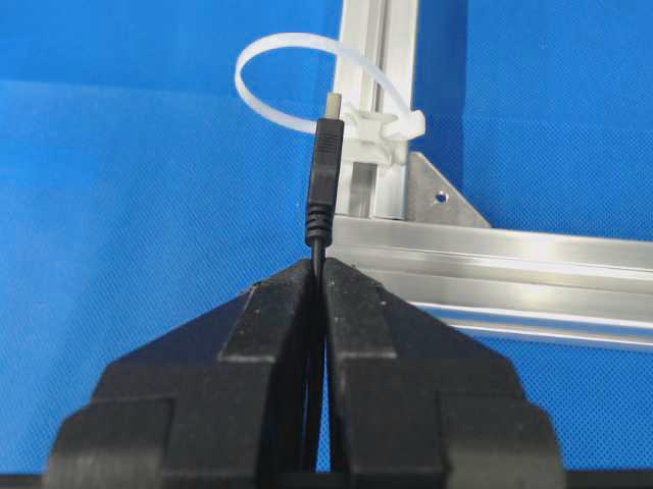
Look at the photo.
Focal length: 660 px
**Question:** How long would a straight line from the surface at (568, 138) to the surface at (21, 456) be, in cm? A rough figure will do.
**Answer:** 24 centimeters

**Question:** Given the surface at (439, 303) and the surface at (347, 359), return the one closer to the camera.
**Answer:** the surface at (347, 359)

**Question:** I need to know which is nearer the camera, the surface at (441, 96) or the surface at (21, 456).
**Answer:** the surface at (21, 456)

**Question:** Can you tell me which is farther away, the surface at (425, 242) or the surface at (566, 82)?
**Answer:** the surface at (566, 82)

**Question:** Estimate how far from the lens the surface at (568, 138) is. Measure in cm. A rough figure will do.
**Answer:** 27 centimeters

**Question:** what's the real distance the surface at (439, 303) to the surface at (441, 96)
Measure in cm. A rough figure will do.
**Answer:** 11 centimeters

